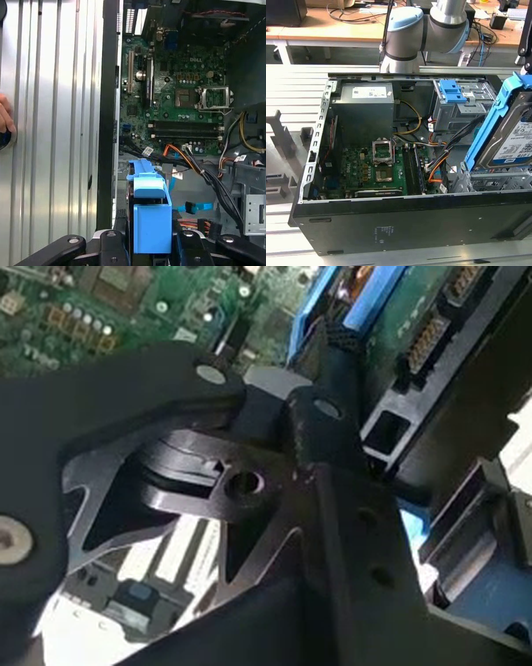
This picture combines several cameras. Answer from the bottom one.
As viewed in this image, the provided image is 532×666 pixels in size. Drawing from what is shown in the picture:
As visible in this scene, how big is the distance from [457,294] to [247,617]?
7.4cm

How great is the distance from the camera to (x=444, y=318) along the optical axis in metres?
0.124

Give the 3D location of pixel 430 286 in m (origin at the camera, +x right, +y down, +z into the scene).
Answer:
(0.032, -0.035, 0.131)

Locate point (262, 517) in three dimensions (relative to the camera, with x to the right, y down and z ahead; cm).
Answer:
(0.0, 0.8, 11.2)

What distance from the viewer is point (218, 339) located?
0.475 meters

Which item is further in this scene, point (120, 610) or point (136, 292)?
point (136, 292)

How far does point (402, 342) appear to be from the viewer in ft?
0.439

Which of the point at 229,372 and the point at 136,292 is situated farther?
the point at 136,292

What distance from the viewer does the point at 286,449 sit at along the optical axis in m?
0.114

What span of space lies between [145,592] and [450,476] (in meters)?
0.332

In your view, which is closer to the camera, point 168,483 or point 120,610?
point 168,483

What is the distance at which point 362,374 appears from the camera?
0.149m

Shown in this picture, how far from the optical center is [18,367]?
1.693 feet

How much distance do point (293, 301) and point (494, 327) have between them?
0.341 meters

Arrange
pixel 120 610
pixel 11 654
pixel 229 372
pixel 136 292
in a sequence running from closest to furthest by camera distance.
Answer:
pixel 11 654, pixel 229 372, pixel 120 610, pixel 136 292

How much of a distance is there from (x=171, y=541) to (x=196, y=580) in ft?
0.112

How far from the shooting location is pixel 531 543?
110 mm

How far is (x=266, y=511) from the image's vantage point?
0.368 ft

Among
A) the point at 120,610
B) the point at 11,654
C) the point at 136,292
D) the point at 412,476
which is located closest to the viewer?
the point at 11,654

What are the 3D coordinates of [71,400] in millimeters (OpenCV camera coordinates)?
(-25, -9, 93)

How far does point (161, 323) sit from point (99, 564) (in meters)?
0.163

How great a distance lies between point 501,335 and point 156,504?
0.067m

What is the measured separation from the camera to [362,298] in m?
0.165
